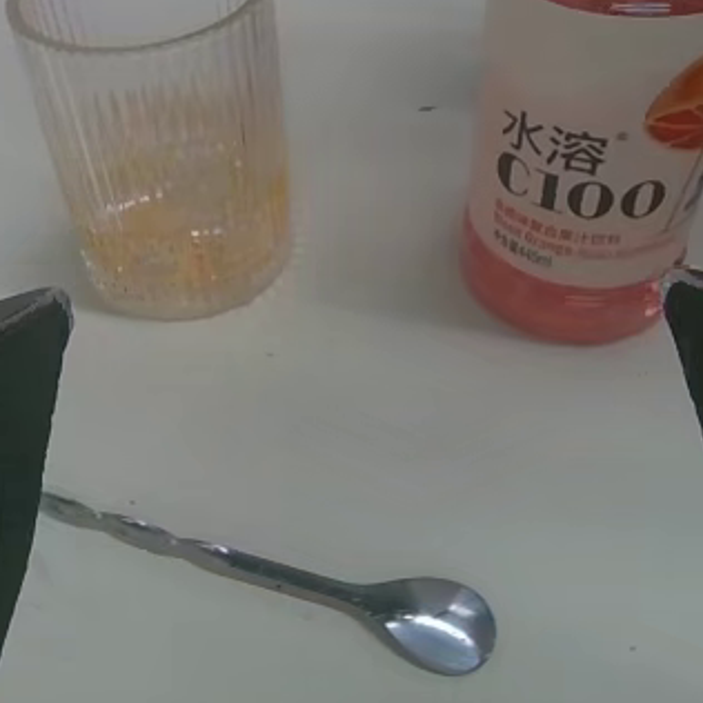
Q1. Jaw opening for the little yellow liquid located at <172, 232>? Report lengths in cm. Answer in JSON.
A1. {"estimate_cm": 6.5}

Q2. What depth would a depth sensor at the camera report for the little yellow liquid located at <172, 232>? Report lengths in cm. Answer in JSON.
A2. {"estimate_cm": 24.5}

